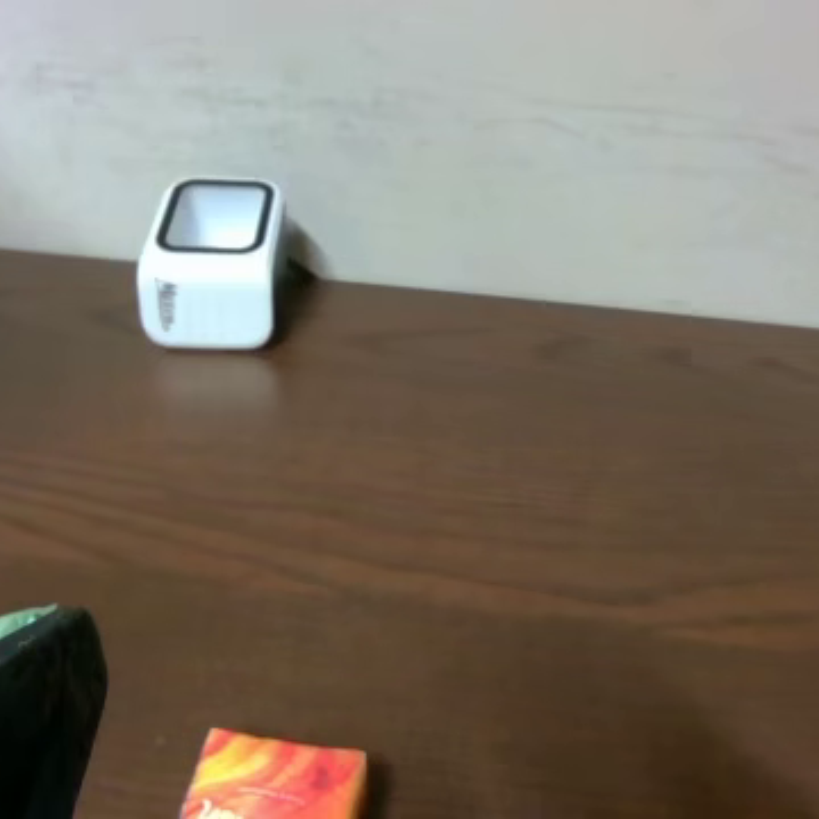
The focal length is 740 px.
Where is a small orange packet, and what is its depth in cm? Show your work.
Pixel: (262, 776)
Opposite edges: (194, 773), (365, 773)
Apparent size = 365 - 194 = 171 px
True size: about 5.0 cm
Distance from the camera = focal length * true size / apparent size = 740 * 5.0 / 171 = 21.6 cm
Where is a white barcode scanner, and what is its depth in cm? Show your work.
Pixel: (212, 246)
Opposite edges: (140, 260), (278, 267)
Apparent size = sqrt((278 - 140)^2 + (267 - 260)^2) = 138 px
True size: about 8.8 cm
Distance from the camera = focal length * true size / apparent size = 740 * 8.8 / 138 = 47.2 cm
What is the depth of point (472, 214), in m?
0.571
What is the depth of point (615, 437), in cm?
43.4
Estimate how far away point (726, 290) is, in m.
0.573
